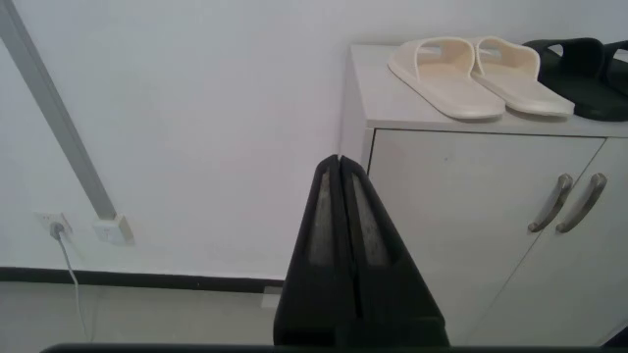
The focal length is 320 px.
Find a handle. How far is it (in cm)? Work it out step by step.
Position in the image: (565, 226)
Endpoints: (563, 233), (604, 175)
Span in pixels = sqrt((604 - 563)^2 + (233 - 175)^2) = 71 px
Real span ≈ 7.5 cm
Depth = focal length * real span / span in pixels = 320 * 7.5 / 71 = 33.8 cm
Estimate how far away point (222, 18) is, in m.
0.444
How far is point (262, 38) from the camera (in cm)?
46.0
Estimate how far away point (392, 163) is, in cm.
29.4
